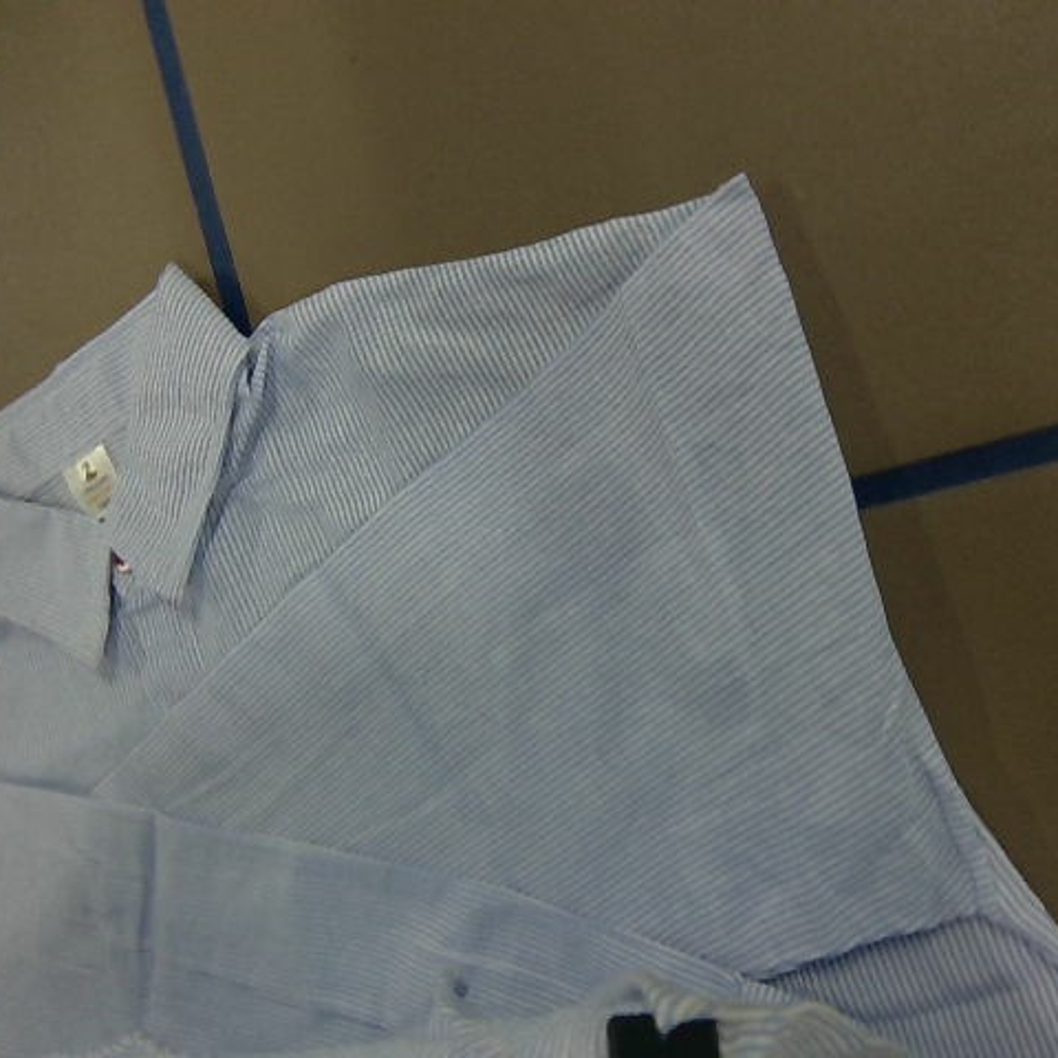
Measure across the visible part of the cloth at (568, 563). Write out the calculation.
True span ~ 23.4 cm
Edge pixels: (481, 883), (666, 210)
Apparent span = sqrt((666 - 481)**2 + (883 - 210)**2) = 698 px
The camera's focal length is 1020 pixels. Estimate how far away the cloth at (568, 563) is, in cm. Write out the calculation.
Distance = focal length * true span / apparent span = 1020 * 23.4 / 698 = 34.2 cm
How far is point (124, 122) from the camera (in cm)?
38.7
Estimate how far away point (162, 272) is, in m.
0.387
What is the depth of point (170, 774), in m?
0.399
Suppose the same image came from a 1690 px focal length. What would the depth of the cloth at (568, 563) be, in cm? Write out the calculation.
Distance = focal length * true span / apparent span = 1690 * 23.4 / 698 = 56.7 cm
